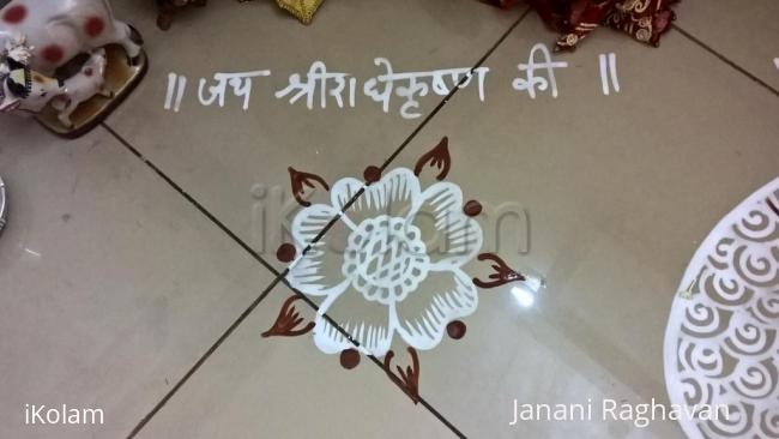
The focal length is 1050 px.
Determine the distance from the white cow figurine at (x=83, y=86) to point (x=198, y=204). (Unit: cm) roughly 16.8 cm
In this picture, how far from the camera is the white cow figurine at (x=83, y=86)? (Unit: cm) roughly 108.1 cm
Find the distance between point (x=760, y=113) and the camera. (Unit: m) roughly 1.112 m
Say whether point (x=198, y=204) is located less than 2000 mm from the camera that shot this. yes
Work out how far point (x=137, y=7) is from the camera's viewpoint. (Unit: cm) roughly 118.0 cm
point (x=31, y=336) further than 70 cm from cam yes
